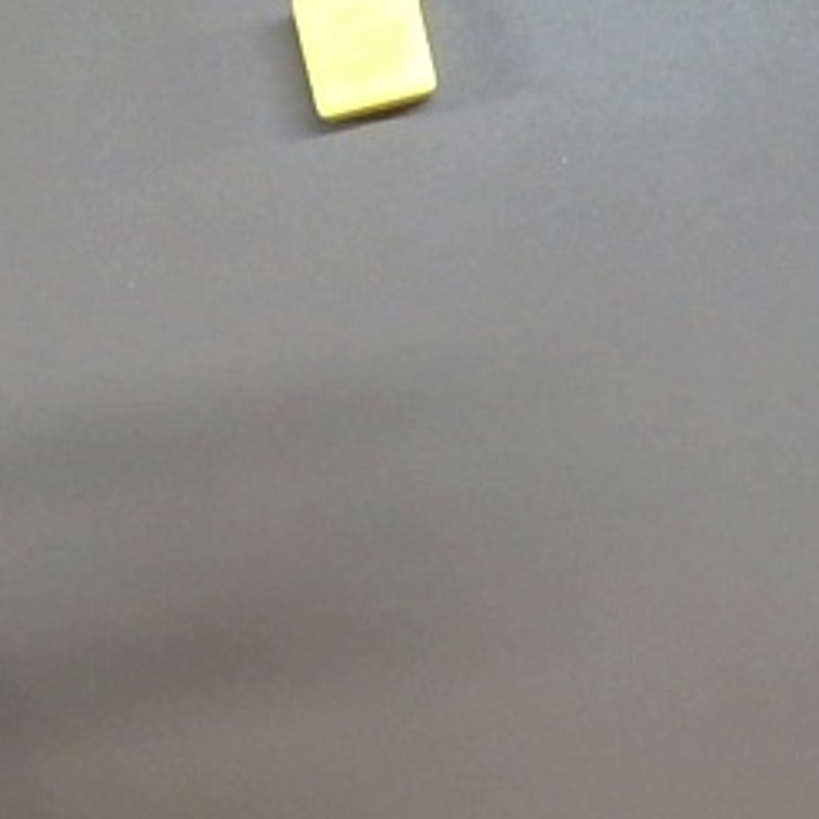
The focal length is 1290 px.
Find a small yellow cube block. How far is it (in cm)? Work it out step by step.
Location: (364, 34)
Edges: (307, 59), (423, 30)
Size in the image = √((423 − 307)² + (59 − 30)²) = 120 px
True size ≈ 4.8 cm
Distance = focal length × true size ÷ size in the image = 1290 × 4.8 ÷ 120 = 51.6 cm
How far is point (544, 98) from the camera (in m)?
0.56
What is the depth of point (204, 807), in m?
0.65
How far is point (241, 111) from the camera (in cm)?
56.6
